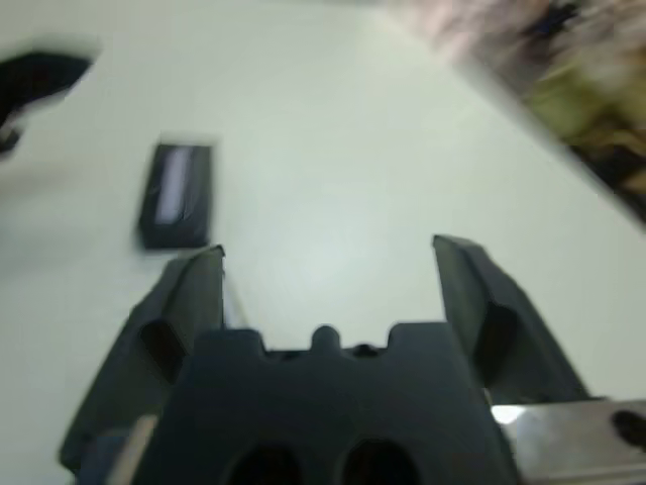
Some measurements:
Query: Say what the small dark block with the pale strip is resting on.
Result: On the whitish surface.
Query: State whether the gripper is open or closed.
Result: The gripper is open.
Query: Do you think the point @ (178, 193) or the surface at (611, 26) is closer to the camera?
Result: the point @ (178, 193)
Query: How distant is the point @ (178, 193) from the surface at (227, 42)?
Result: 13.8 inches
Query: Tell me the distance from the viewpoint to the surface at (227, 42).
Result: 18.1 inches
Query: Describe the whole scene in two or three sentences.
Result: A dark gripper reaches over a plain whitish surface, with its two fingers at the bottom of the view. A small dark block-like object with a paler strip on top sits on the surface towards the left, and part of another black object shows at the left edge. The background is blurry, with a jumble of pinkish, yellow-green and dark shapes beyond the surface at the upper right.
